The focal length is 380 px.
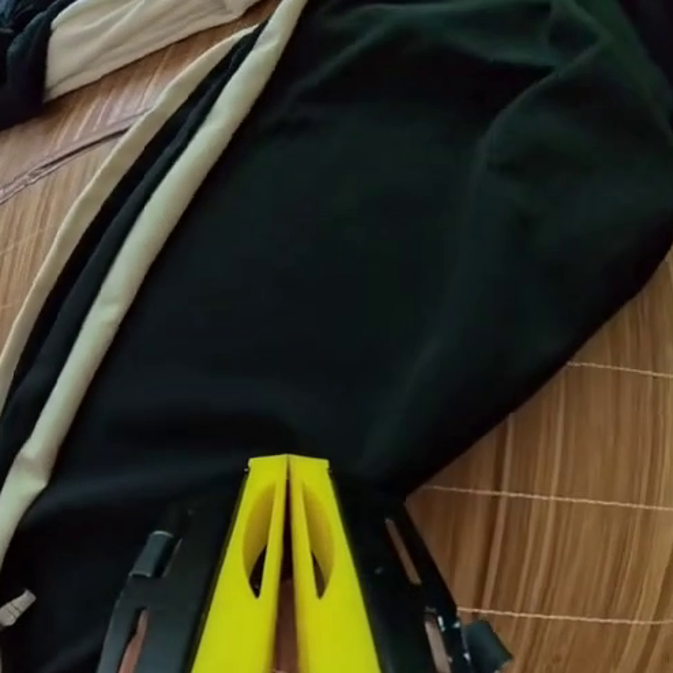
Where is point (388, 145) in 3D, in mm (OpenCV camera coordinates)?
(35, -126, 244)

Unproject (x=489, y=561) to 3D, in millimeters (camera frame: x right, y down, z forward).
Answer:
(89, 116, 178)

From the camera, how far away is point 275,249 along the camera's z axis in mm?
242

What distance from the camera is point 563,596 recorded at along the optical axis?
0.537 ft

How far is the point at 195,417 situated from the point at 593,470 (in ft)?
0.766

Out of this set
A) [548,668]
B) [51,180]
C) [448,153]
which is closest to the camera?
[548,668]

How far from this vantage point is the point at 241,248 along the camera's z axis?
248 mm

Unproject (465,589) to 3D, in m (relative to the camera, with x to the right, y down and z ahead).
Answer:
(0.077, 0.133, 0.176)

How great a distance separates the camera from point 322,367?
218 millimetres

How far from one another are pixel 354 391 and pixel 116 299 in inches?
7.29

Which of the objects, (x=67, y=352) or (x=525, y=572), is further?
(x=67, y=352)

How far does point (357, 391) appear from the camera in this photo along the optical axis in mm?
211

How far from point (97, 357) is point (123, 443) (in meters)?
0.070

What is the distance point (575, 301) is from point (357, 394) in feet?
0.443

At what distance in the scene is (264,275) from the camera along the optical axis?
0.784ft

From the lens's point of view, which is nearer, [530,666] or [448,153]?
[530,666]

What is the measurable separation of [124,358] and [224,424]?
0.096 metres

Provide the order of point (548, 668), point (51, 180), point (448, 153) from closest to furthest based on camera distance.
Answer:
1. point (548, 668)
2. point (448, 153)
3. point (51, 180)

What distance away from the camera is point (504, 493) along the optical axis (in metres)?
0.187

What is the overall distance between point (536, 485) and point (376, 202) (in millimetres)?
184

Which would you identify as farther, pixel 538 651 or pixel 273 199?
pixel 273 199

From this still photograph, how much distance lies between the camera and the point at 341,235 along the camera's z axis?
23.5 centimetres

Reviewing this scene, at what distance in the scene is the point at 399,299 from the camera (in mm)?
220
